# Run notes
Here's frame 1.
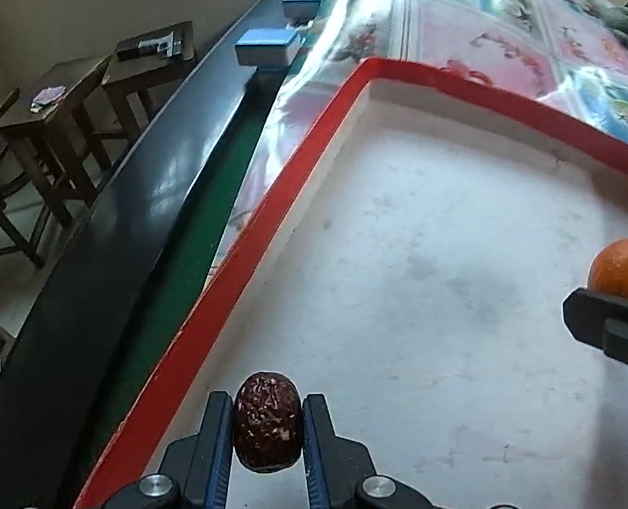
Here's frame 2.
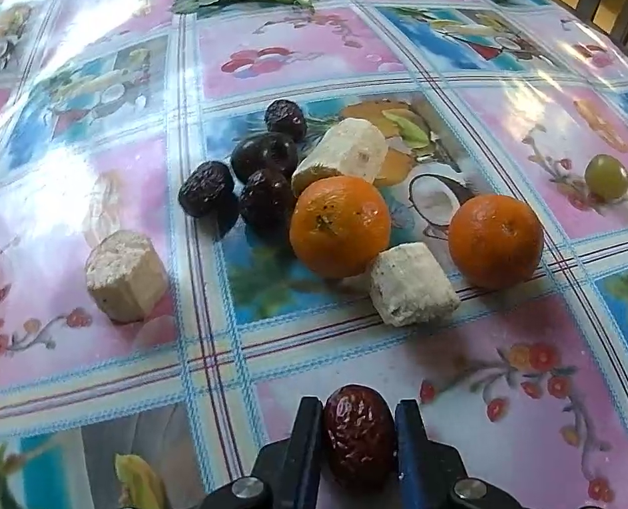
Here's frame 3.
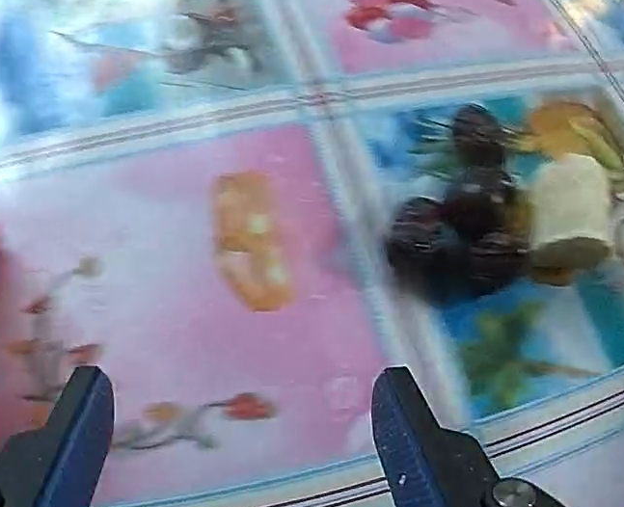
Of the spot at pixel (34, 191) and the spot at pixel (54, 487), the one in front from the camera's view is the spot at pixel (54, 487).
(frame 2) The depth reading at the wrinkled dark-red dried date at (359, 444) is 10cm.
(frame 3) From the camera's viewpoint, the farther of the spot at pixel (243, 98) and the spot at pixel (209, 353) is the spot at pixel (243, 98).
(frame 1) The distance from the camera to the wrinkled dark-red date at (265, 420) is 11cm.
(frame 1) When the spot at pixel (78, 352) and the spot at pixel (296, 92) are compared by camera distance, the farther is the spot at pixel (296, 92).
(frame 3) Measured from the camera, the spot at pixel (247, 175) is 21cm away.
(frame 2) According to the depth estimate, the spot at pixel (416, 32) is 28cm from the camera.
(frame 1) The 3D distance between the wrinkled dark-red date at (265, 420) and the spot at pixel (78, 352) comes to 11cm.
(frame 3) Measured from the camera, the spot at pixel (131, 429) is 17cm away.
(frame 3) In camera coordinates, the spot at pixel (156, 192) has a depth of 21cm.
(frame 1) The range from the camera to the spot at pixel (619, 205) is 21cm.
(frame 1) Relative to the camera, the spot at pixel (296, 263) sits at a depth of 19cm.
